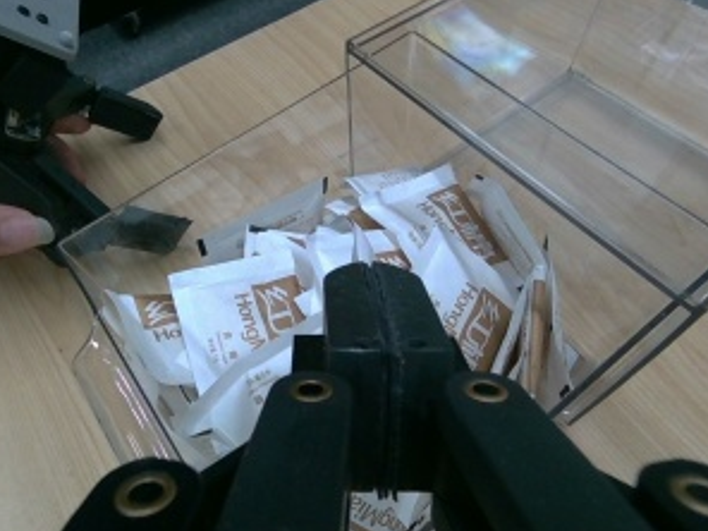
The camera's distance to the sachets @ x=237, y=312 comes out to 19.5 centimeters.
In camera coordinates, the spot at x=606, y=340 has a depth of 25.3 centimeters.
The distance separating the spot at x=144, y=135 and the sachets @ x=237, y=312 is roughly 19.5 centimeters.
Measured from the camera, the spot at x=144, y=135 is 33.3 centimeters away.
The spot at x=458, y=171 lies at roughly 22.0 centimeters from the camera.
